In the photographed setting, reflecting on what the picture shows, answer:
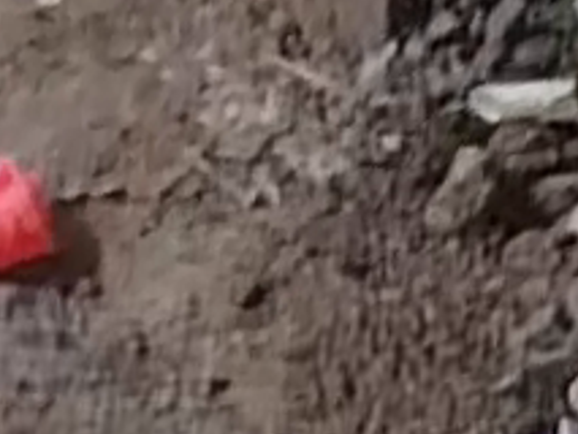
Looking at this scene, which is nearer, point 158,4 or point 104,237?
point 104,237

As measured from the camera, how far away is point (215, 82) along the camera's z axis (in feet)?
2.690

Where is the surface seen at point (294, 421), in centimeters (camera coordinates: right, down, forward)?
(0.2, 8.4, 66.5)

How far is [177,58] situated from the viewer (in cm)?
84.4

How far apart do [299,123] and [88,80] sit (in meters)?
0.119

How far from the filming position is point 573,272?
0.710m

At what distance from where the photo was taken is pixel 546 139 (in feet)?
2.518

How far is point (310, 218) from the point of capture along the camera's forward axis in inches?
29.53

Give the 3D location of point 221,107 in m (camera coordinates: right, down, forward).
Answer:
(-0.034, -0.054, 0.806)

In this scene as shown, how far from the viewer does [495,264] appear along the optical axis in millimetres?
727

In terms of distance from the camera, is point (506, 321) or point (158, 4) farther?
point (158, 4)

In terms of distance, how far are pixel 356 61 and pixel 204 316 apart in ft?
0.589

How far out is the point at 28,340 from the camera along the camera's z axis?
2.343 feet

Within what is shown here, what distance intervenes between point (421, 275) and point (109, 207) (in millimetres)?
156

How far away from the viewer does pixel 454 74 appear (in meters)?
0.811

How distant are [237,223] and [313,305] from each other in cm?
6.3

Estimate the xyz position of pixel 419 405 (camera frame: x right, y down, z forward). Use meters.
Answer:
(0.054, 0.079, 0.675)

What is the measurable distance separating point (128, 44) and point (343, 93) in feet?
0.403

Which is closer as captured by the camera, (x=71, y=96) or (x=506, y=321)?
(x=506, y=321)

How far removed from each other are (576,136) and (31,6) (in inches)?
11.51

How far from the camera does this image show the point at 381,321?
70.4 cm
